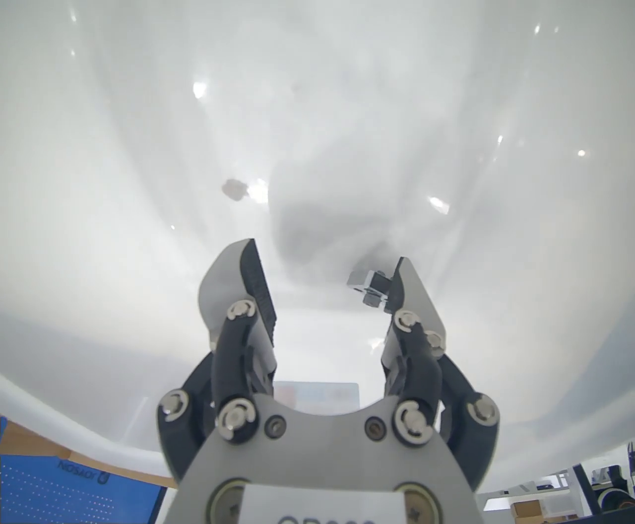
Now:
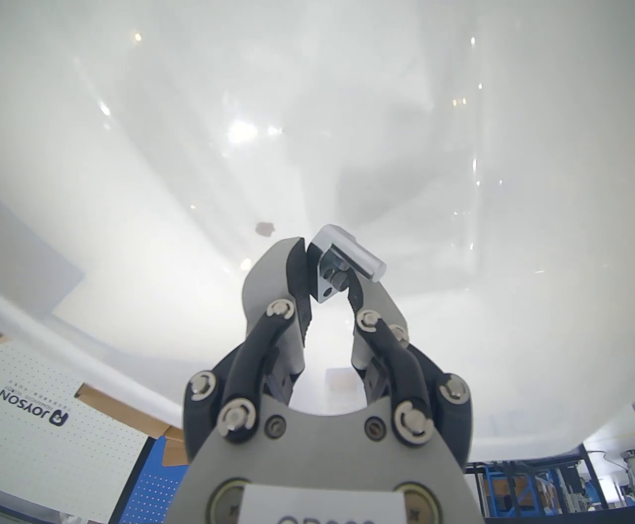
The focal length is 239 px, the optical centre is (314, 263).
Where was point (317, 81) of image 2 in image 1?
[375, 49]
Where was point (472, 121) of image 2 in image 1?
[491, 163]
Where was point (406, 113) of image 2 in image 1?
[443, 128]
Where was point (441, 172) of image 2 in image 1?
[446, 201]
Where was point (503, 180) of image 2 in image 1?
[490, 227]
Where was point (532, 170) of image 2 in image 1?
[514, 226]
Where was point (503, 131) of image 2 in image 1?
[510, 183]
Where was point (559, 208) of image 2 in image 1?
[518, 266]
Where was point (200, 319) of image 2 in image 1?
[100, 288]
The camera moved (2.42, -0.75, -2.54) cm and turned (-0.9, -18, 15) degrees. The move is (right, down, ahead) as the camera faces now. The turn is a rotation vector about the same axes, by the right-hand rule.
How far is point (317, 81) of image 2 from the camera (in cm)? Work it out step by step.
Match in image 1: (375, 49)
Lens distortion: too large to triangulate
Depth ≈ 9.9 cm
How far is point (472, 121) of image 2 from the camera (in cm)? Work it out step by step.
Match in image 1: (491, 163)
Lens distortion: too large to triangulate
Depth ≈ 10.1 cm
